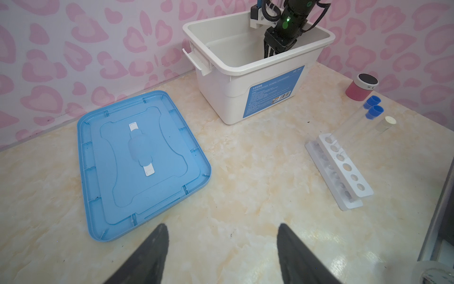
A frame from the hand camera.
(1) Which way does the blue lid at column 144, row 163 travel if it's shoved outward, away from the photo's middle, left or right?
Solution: left
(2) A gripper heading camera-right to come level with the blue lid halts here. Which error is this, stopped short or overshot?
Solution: overshot
